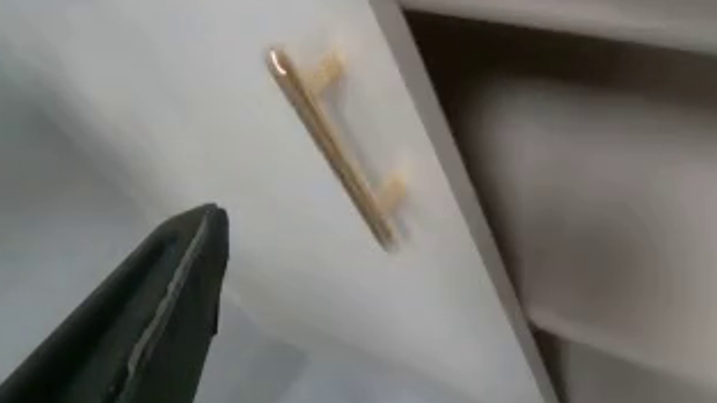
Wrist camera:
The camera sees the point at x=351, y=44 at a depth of 12.2 in.
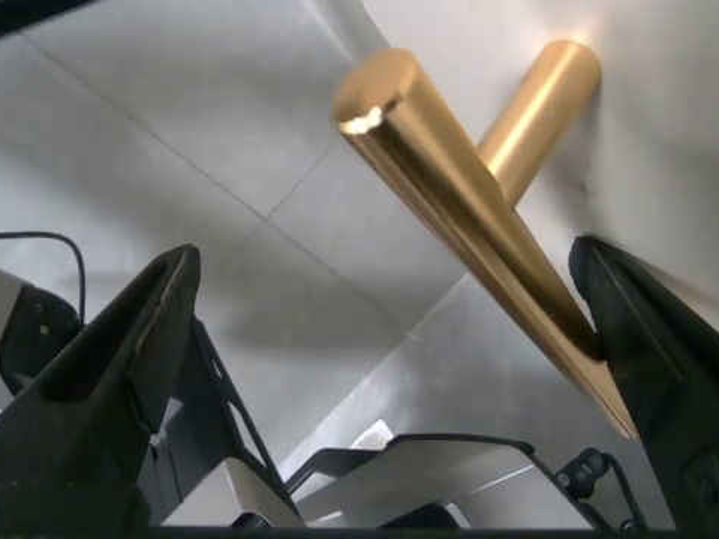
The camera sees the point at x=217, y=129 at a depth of 21.1 in.
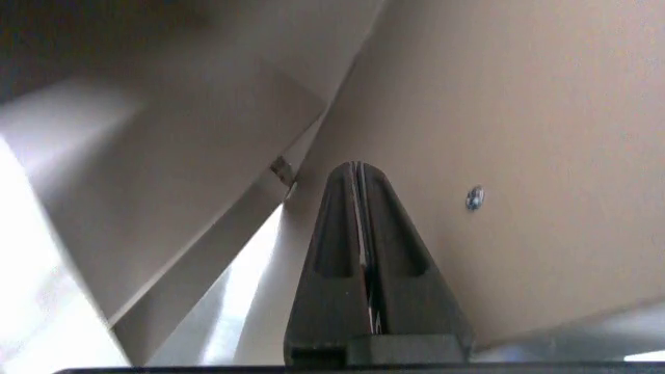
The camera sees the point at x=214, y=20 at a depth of 18.6 in.
